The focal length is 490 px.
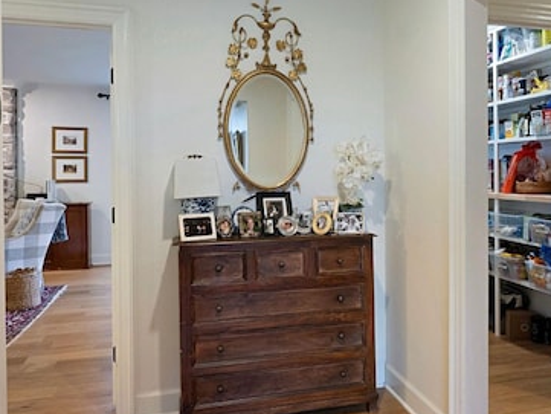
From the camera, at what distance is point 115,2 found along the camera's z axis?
8.33 ft

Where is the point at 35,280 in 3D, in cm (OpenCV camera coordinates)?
(-218, 65, 488)

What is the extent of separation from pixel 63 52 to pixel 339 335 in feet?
13.1

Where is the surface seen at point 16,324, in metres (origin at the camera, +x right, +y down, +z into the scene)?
(-2.07, 0.93, 4.33)

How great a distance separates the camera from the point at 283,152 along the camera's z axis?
2801 mm

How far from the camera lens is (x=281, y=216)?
2.64 meters

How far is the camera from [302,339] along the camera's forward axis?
249cm

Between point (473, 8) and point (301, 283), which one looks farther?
point (301, 283)

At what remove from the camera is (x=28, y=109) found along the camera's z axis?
6.70 metres

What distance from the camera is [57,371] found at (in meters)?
3.37

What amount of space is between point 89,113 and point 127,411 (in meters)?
5.06

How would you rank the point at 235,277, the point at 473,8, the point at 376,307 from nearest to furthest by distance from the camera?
the point at 473,8 < the point at 235,277 < the point at 376,307

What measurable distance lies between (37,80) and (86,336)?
12.6ft

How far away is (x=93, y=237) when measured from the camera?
6905mm

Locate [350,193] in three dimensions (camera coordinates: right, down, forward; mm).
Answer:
(424, -81, 2729)

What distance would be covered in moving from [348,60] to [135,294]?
5.72ft

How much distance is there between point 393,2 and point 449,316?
1.73 meters

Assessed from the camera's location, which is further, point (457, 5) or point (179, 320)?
point (179, 320)

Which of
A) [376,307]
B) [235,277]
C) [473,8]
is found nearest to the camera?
[473,8]

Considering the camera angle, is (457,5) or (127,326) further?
(127,326)

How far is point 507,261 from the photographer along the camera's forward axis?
12.1 feet

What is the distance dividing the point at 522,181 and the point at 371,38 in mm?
1673

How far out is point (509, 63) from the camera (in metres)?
3.69
